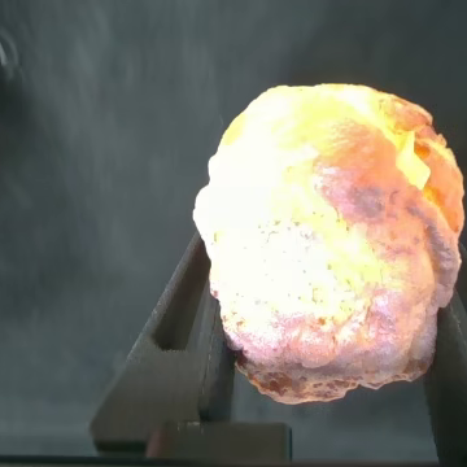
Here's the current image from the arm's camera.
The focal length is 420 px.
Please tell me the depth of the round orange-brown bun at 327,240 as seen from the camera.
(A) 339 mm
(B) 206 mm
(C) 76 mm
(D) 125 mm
C

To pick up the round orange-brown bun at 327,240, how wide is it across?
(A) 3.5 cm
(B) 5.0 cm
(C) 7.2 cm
B

